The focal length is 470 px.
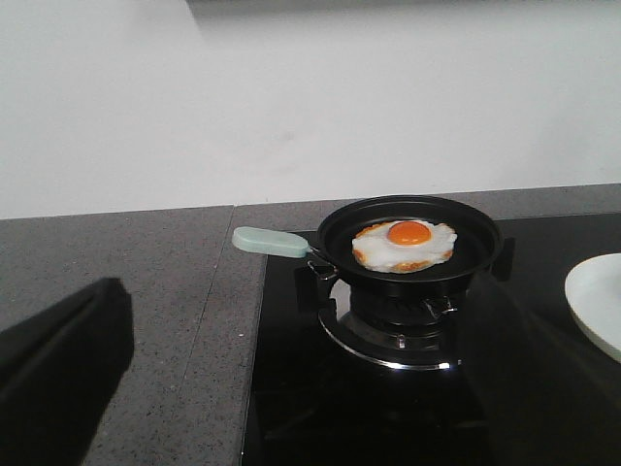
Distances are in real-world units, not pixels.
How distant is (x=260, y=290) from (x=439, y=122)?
1.158 feet

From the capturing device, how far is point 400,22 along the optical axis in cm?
61.6

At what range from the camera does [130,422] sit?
378mm

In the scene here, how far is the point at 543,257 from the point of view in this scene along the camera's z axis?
0.549 metres

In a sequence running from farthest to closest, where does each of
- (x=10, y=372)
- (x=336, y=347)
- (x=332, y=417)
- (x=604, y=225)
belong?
(x=604, y=225) > (x=336, y=347) > (x=332, y=417) > (x=10, y=372)

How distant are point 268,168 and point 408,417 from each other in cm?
43.1

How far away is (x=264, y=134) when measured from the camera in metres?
0.682

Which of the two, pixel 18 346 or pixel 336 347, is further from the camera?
pixel 336 347

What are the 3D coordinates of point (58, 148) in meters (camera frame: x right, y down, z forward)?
(-0.359, -0.090, 0.682)

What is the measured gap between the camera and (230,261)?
0.585 metres

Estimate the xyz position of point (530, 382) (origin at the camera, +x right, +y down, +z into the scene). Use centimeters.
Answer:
(3.7, 2.9, 8.0)

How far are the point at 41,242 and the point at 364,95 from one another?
48.8cm

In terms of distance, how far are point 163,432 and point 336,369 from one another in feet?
0.477

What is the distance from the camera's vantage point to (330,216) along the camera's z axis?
0.482 metres

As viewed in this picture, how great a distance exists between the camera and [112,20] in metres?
0.606

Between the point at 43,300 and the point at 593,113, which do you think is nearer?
the point at 43,300

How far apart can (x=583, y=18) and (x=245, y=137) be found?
1.548 feet

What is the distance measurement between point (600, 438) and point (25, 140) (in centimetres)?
76.4

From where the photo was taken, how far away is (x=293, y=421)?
366 mm

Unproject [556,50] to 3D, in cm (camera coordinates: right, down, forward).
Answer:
(32.4, -21.2, 63.5)

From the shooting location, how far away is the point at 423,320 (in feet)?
1.370

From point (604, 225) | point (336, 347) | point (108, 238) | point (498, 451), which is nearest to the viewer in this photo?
point (498, 451)

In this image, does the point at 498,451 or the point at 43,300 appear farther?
the point at 43,300
